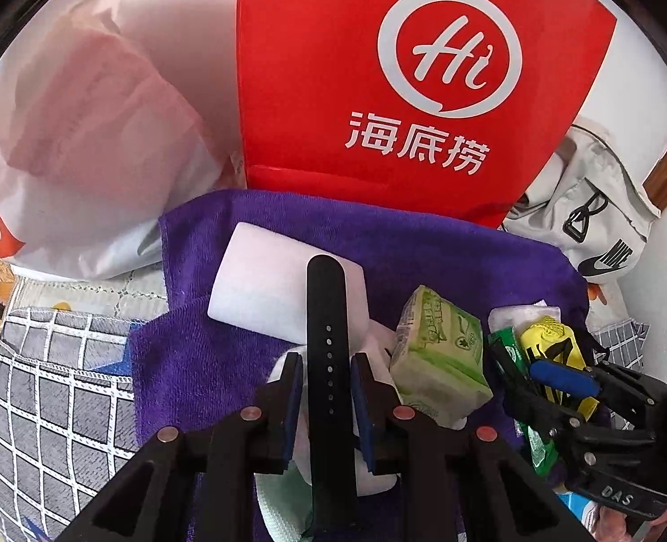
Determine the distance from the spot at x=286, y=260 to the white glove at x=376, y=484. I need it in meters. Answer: Looks like 0.118 metres.
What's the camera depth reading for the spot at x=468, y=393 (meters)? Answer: Roughly 0.115 metres.
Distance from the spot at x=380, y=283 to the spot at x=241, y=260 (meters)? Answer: Around 0.101 metres.
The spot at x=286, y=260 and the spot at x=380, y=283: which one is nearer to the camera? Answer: Pretty sure it's the spot at x=286, y=260.
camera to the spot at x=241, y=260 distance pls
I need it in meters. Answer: 0.122 metres.
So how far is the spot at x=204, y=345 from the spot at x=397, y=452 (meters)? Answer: They're about 0.101 metres apart.
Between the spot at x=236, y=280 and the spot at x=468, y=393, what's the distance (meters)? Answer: roughly 0.125 metres
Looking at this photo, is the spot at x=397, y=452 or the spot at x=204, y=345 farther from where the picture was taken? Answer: It's the spot at x=204, y=345.
